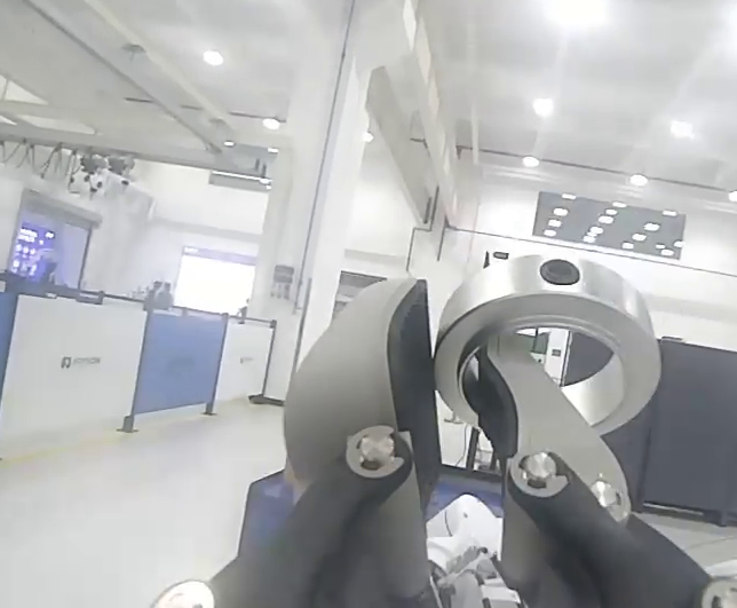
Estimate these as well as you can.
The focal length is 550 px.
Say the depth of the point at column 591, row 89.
605.7 cm
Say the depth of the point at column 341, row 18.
518.2 cm
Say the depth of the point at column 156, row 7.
572.4 cm
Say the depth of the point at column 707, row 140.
621.1 cm
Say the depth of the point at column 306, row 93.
580.3 cm
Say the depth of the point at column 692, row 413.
367.6 cm
